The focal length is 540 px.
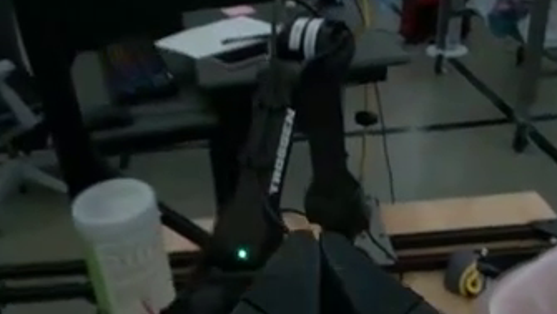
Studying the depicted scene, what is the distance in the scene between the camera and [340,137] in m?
0.673

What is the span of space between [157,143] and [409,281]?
0.580m

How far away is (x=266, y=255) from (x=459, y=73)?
3.566m

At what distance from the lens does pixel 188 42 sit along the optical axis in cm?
132.6

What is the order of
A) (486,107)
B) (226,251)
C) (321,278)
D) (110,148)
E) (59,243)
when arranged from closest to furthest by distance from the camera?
(321,278), (226,251), (110,148), (59,243), (486,107)

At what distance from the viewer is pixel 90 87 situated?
130.6 cm

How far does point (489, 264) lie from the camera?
83.2cm

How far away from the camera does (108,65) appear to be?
1427 millimetres

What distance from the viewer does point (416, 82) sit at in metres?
3.741

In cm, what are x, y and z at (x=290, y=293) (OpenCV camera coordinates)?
(0.2, 2.0, 7.7)

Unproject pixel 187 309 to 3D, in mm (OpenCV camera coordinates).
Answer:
(-96, 160, 556)

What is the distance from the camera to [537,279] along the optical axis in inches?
16.64

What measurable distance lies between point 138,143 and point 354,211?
1.802ft

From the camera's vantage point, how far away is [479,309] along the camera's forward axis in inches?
16.00

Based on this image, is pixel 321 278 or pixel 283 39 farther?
pixel 283 39

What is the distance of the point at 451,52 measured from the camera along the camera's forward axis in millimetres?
3963

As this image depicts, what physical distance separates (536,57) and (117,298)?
2.549 m

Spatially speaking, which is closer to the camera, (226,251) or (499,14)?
(226,251)

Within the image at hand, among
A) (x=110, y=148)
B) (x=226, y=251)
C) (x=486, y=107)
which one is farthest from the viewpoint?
(x=486, y=107)

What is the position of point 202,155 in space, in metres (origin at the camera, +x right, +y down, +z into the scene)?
(-0.427, -0.008, 2.985)

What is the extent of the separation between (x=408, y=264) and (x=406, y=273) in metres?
0.014

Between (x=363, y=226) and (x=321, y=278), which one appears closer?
(x=321, y=278)

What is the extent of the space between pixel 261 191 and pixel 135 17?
8.291 feet
